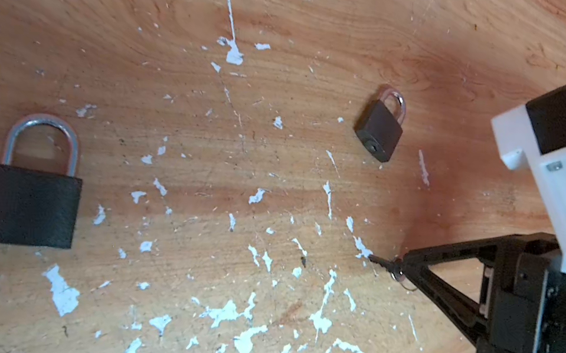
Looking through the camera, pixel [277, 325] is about 22.9cm away.
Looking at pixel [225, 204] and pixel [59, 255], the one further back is pixel [225, 204].
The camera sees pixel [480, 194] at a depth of 35.8cm.
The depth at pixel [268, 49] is 24.5cm.
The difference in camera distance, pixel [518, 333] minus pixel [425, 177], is -12.7cm.
